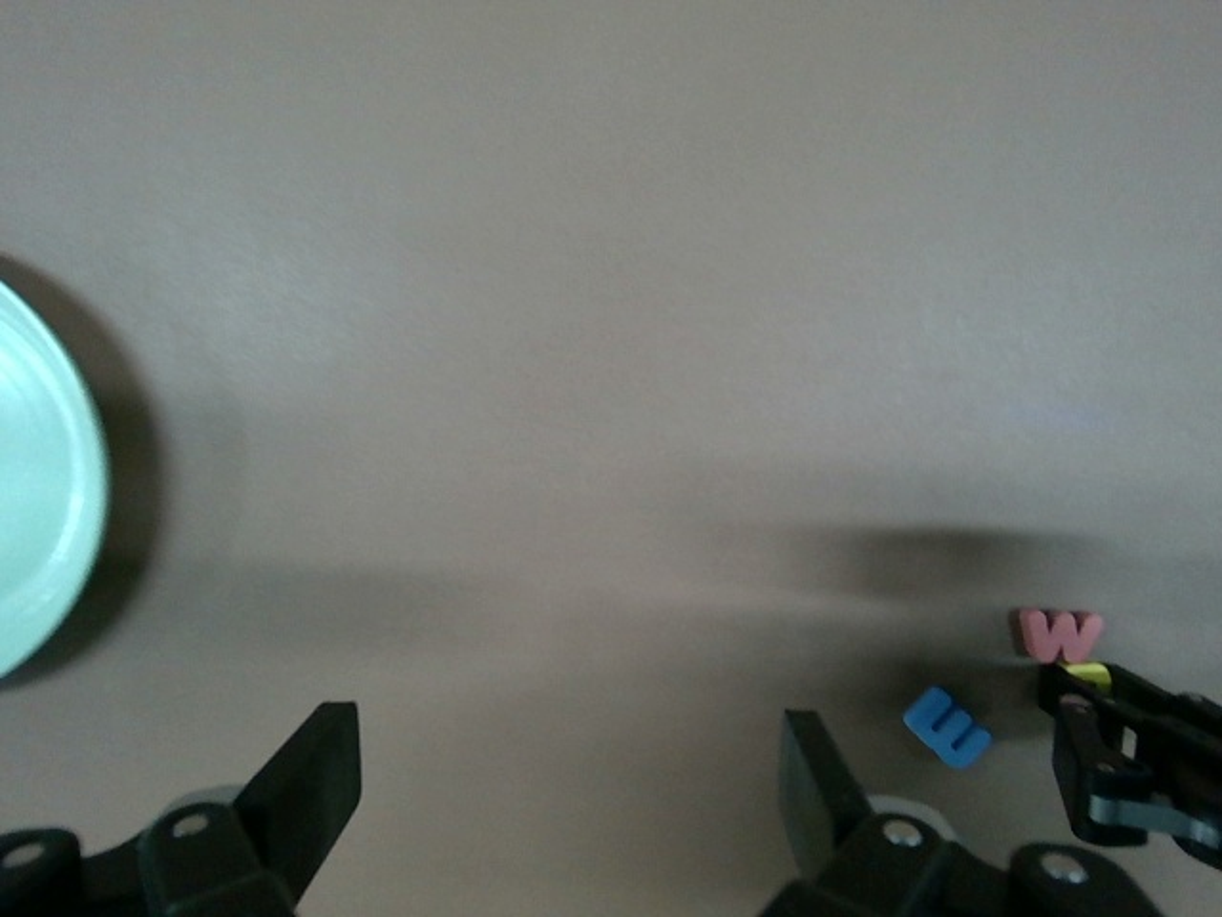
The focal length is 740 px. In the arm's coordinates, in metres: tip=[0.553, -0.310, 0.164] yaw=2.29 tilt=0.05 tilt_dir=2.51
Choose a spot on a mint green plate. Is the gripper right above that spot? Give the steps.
Mint green plate: pixel (52, 449)
Going straight down, the gripper lands at: (575, 576)
Gap right in the image ~ -0.220 m
Gap up in the image ~ 0.063 m
Image right, in the arm's axes = (cos(yaw), sin(yaw)) = (cos(2.29), sin(2.29)) = (-0.659, 0.752)
Image up, in the arm's axes = (-sin(yaw), cos(yaw)) = (-0.752, -0.659)
Move = gap right * image right + gap up * image up = -0.220 * (-0.659, 0.752) + 0.063 * (-0.752, -0.659) = (0.098, -0.207) m
New position = tip + move = (0.553, -0.310) + (0.098, -0.207) = (0.651, -0.517) m
Distance to move = sqrt(0.098**2 + (-0.207)**2) = 0.229 m
Lined up (within 0.02 m)? 0.229 >= 0.02, so no
